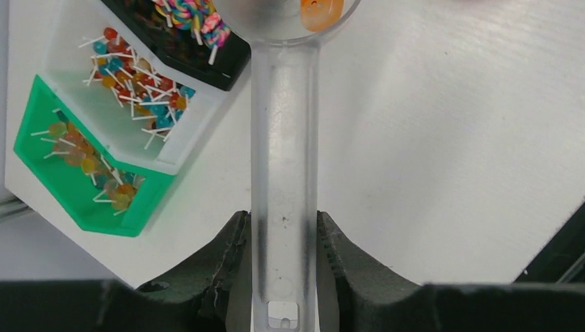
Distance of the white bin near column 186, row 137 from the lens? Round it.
The depth is 15 in.
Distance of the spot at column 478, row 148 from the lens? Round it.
The depth is 12 in.
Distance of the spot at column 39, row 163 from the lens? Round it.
The depth is 17 in.
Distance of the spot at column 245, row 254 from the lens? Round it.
The depth is 4 in.
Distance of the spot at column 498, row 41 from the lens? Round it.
The depth is 11 in.
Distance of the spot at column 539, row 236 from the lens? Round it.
The depth is 12 in.
